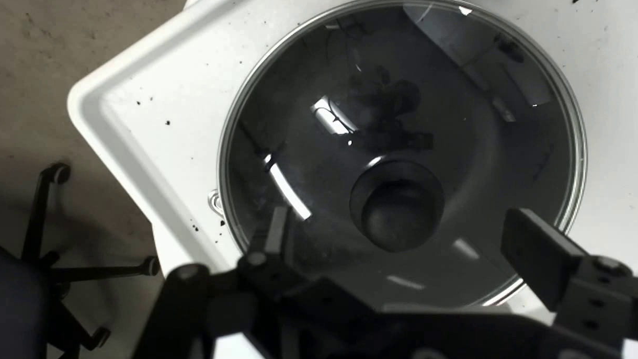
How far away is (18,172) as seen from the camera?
51.44 inches

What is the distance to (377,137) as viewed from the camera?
1.154ft

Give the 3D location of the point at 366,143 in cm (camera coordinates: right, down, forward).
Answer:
(4.4, -3.4, 35.5)

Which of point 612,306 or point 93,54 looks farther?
point 93,54

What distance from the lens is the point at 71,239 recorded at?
1382 millimetres

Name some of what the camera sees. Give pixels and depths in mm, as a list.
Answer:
- lid (476, 128): 324 mm
- knob (399, 213): 213 mm

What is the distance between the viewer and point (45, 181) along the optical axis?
3.969ft

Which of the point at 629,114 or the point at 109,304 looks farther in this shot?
the point at 109,304

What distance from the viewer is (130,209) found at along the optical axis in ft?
4.324

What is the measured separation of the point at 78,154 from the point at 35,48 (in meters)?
0.329

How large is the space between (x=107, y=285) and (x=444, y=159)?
1.468 metres

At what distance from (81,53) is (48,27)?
108 millimetres

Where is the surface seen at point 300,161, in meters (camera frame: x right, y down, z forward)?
(-0.017, -0.017, 0.365)

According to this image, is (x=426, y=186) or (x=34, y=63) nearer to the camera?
(x=426, y=186)

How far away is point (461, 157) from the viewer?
33.9cm

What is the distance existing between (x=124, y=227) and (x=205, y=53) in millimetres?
1184

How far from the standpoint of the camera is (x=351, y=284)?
35.3 centimetres

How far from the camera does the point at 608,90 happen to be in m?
0.330
